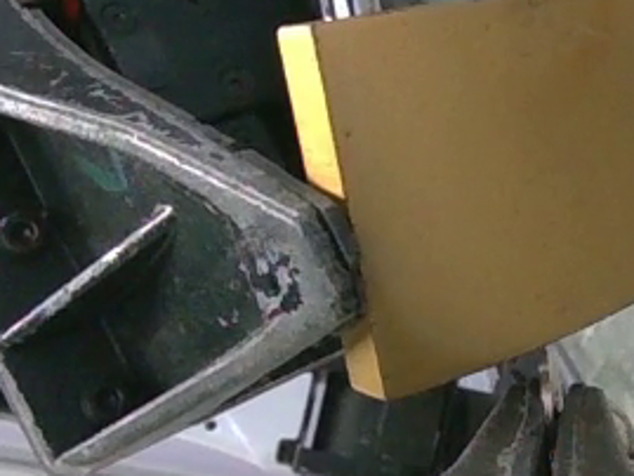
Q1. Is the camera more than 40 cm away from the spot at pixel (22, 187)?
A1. No.

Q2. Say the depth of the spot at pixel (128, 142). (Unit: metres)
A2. Approximately 0.142 m.

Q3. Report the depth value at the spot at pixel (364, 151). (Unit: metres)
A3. Approximately 0.118 m.

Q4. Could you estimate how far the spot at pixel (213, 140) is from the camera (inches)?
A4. Approximately 5.4 in.

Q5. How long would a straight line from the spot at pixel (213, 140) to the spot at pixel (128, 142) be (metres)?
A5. Approximately 0.012 m.

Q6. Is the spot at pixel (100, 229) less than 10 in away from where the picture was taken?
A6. Yes.

